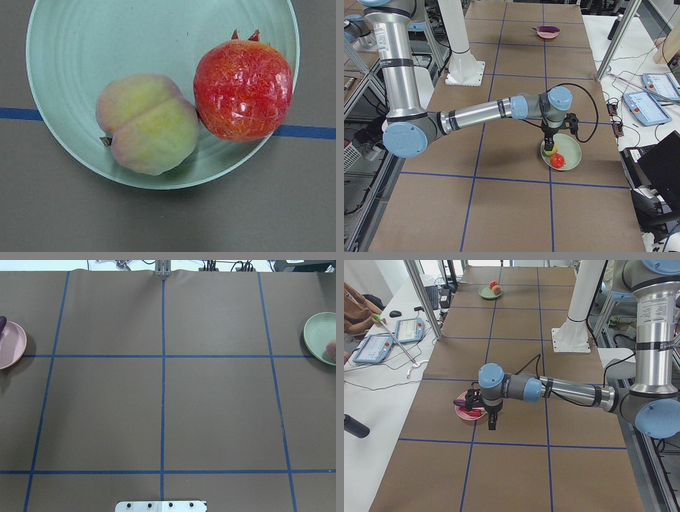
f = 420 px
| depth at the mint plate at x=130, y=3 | 374 mm |
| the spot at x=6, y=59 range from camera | 399 mm |
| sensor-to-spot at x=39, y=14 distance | 361 mm |
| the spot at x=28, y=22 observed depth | 394 mm |
